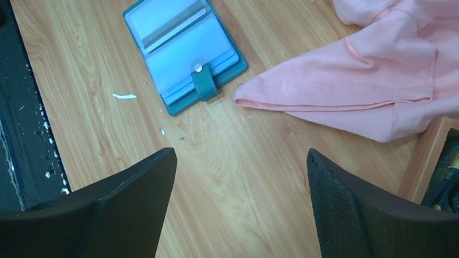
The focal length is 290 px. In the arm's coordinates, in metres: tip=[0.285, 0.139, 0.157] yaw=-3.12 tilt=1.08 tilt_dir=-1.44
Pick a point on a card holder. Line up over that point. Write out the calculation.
Card holder: pixel (194, 59)
Going straight down, the gripper lands at: (273, 164)
Error right in the image ≈ -0.081 m
Error up in the image ≈ 0.112 m
Image right, in the arm's axes = (cos(yaw), sin(yaw)) = (cos(-3.12), sin(-3.12)) = (-1.000, -0.022)
Image up, in the arm's axes = (-sin(yaw), cos(yaw)) = (0.022, -1.000)
Move = error right × image right + error up × image up = -0.081 × (-1.000, -0.022) + 0.112 × (0.022, -1.000) = (0.083, -0.110) m
Goal = tip + move = (0.285, 0.139) + (0.083, -0.110) = (0.368, 0.029) m
Distance to move = √(0.083² + (-0.110)²) = 0.138 m
Already lined up (within 0.02 m)? 0.138 ≥ 0.02, so no
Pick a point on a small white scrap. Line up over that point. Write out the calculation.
Small white scrap: pixel (129, 96)
Going straight down, the gripper lands at: (273, 164)
Error right in the image ≈ -0.171 m
Error up in the image ≈ 0.082 m
Image right, in the arm's axes = (cos(yaw), sin(yaw)) = (cos(-3.12), sin(-3.12)) = (-1.000, -0.022)
Image up, in the arm's axes = (-sin(yaw), cos(yaw)) = (0.022, -1.000)
Move = error right × image right + error up × image up = -0.171 × (-1.000, -0.022) + 0.082 × (0.022, -1.000) = (0.173, -0.078) m
Goal = tip + move = (0.285, 0.139) + (0.173, -0.078) = (0.458, 0.061) m
Distance to move = √(0.173² + (-0.078)²) = 0.190 m
Already lined up (within 0.02 m)? 0.190 ≥ 0.02, so no
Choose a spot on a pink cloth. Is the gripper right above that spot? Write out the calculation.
Pink cloth: pixel (436, 59)
Going straight down, the gripper lands at: (273, 164)
Error right in the image ≈ 0.147 m
Error up in the image ≈ 0.087 m
Image right, in the arm's axes = (cos(yaw), sin(yaw)) = (cos(-3.12), sin(-3.12)) = (-1.000, -0.022)
Image up, in the arm's axes = (-sin(yaw), cos(yaw)) = (0.022, -1.000)
Move = error right × image right + error up × image up = 0.147 × (-1.000, -0.022) + 0.087 × (0.022, -1.000) = (-0.145, -0.090) m
Goal = tip + move = (0.285, 0.139) + (-0.145, -0.090) = (0.140, 0.049) m
Distance to move = √((-0.145)² + (-0.090)²) = 0.171 m
Lined up (within 0.02 m)? 0.171 ≥ 0.02, so no
